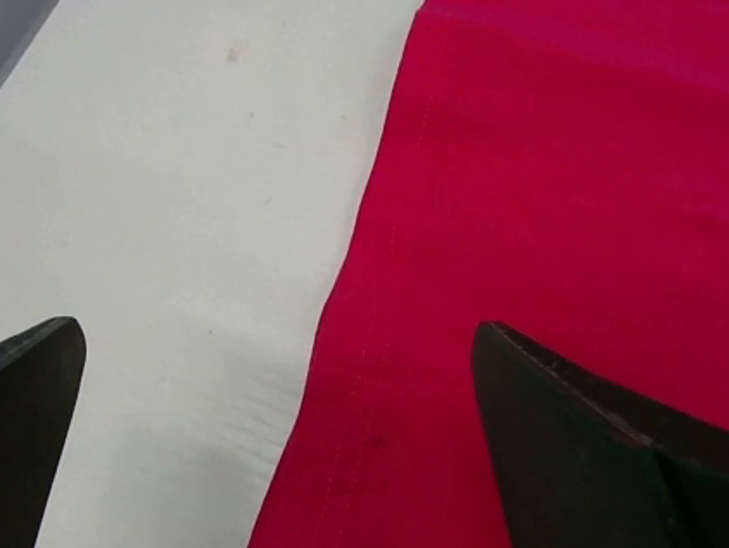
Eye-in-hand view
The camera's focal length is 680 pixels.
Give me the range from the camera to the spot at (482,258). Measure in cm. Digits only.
21.8
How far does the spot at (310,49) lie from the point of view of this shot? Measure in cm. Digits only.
27.4
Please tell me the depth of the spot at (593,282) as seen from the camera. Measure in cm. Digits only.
21.0
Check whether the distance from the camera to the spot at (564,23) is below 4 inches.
no
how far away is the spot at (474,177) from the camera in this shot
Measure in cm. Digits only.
23.0
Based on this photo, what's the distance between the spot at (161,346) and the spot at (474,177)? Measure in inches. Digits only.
4.7
